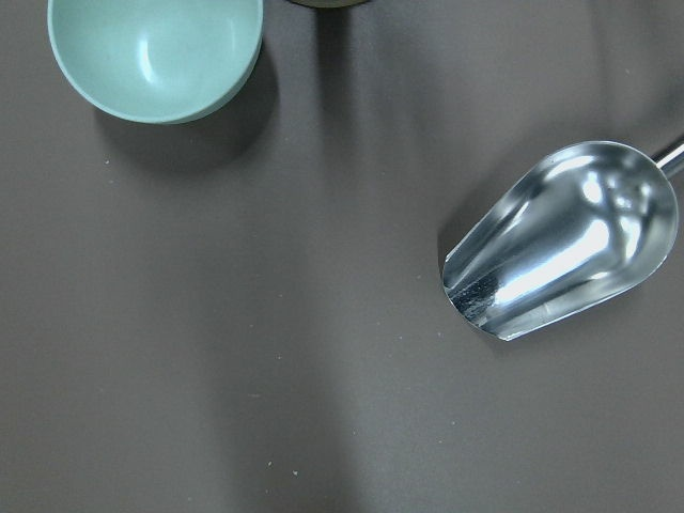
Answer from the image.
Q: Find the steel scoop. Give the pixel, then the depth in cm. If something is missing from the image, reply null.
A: (x=561, y=242), 31.5 cm
